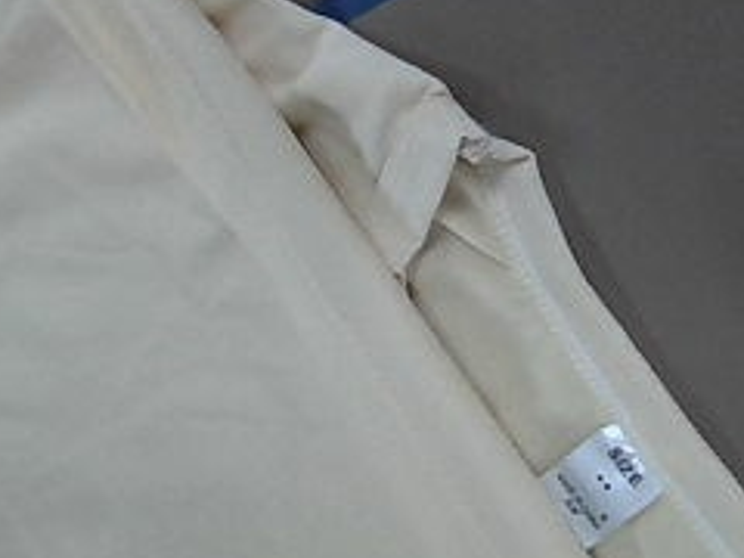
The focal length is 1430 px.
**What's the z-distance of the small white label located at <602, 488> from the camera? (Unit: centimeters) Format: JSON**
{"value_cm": 34.0}

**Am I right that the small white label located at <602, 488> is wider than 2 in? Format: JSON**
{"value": false}

